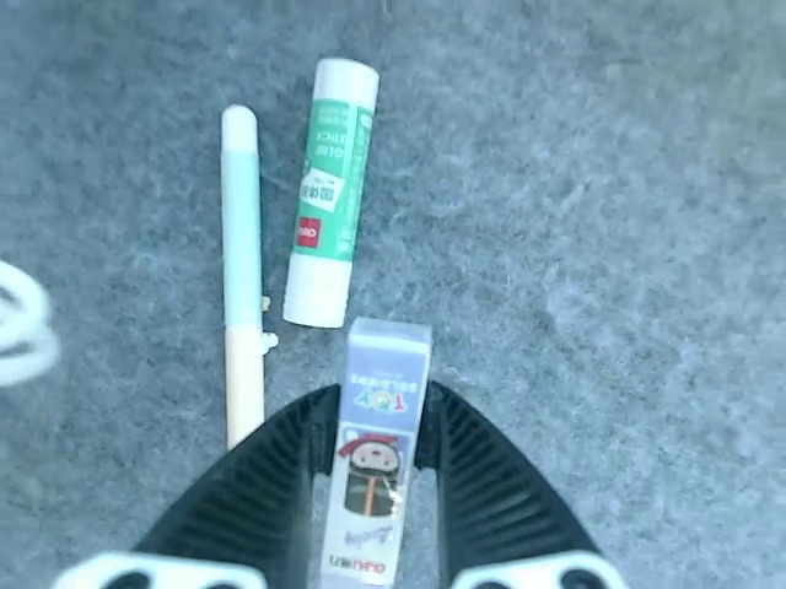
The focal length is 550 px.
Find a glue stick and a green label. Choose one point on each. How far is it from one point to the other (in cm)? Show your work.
Glue stick: at (345, 85), depth: about 16.7 cm
Green label: at (339, 128), depth: about 16.7 cm
Difference in the image plane: about 1.3 cm
Depth difference = 16.7 - 16.7 = 0.0 cm
Straight-line distance = sqrt(difference in the image plane^2 + depth difference^2) = sqrt(1.3^2 + 0.0^2) = 1.3 cm
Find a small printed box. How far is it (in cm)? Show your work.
Location: (388, 355)
Opposite edges: (336, 452), (411, 461)
Apparent size = sqrt((411 - 336)^2 + (461 - 452)^2) = 76 px
Real size: about 1.6 cm
Depth = focal length * real size / apparent size = 550 * 1.6 / 76 = 11.6 cm
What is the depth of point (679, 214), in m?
0.182
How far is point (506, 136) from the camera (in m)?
0.183
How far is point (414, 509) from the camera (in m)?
0.191
